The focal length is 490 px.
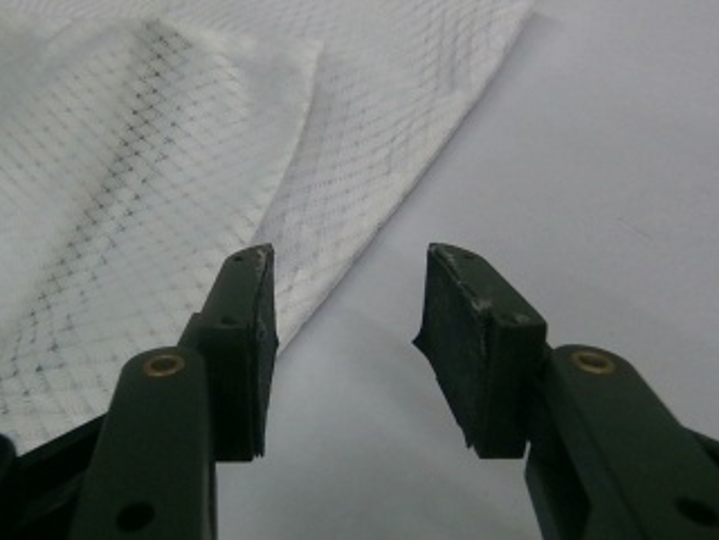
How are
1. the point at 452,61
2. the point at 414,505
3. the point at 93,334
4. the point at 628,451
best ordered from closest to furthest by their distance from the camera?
the point at 628,451 → the point at 414,505 → the point at 93,334 → the point at 452,61

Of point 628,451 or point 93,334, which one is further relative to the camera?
point 93,334

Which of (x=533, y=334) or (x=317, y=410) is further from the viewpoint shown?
(x=317, y=410)

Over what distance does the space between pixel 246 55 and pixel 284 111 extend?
0.033 meters

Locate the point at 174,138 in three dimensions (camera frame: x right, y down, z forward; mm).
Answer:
(-72, -51, 185)

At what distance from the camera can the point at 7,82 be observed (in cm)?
20.9

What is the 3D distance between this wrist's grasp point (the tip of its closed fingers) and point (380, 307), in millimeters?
38

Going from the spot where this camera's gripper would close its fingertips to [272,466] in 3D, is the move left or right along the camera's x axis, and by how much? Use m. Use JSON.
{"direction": "left", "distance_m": 0.024}

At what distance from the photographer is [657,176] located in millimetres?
158

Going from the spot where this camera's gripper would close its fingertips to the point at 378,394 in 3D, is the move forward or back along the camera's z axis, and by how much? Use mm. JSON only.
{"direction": "forward", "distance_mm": 26}

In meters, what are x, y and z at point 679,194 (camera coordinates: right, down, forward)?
(0.096, -0.023, 0.154)

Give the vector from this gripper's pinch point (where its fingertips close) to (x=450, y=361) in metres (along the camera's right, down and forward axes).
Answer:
(0.016, 0.010, -0.026)

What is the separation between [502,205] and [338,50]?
94 mm

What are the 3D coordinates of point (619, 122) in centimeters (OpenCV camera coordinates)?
(8.6, -4.9, 16.8)

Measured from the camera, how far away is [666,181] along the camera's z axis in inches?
6.18

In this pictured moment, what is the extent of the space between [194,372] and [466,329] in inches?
1.67

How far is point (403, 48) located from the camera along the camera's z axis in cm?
19.2

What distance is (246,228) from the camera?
16.6 centimetres

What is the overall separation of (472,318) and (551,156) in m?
0.109

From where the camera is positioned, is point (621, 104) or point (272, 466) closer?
point (272, 466)

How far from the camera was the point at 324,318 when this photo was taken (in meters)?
0.151

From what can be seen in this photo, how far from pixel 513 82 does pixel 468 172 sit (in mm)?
42

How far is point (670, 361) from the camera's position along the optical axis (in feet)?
0.441

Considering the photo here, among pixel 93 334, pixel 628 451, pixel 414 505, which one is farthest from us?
pixel 93 334

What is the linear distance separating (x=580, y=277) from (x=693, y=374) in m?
0.036

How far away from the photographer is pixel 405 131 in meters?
0.176

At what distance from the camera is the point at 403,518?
125mm
